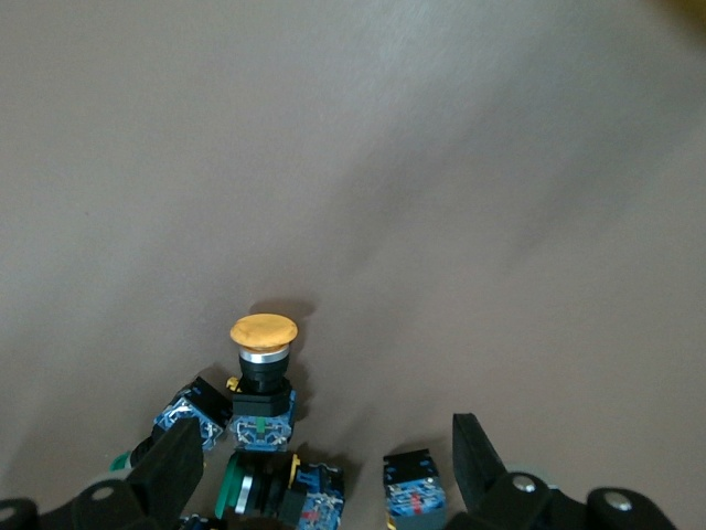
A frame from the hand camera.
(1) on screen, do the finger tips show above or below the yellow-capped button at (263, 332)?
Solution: Below
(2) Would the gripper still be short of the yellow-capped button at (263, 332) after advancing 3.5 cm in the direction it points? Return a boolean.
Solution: True
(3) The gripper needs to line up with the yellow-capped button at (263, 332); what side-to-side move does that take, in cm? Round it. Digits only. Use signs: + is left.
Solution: 4
